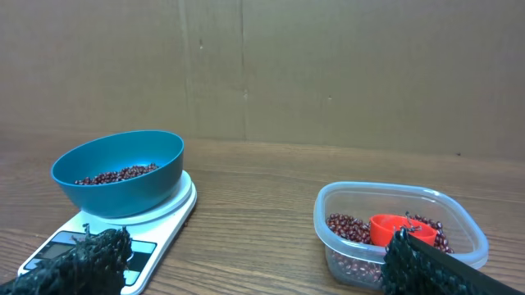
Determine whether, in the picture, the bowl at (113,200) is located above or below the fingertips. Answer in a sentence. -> In the picture, the bowl at (113,200) is above the fingertips.
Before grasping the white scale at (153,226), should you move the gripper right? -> no
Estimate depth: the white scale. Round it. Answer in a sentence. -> Looking through the camera, the white scale is about 35 centimeters away.
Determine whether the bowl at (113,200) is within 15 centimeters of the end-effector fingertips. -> no
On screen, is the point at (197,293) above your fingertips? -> No.
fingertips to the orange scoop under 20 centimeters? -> no
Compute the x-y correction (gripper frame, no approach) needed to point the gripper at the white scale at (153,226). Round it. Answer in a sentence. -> It's 14 centimeters to the left and 17 centimeters down in the gripper's frame.
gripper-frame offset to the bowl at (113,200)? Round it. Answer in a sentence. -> Shift 17 centimeters to the left, 11 centimeters down and 18 centimeters forward.
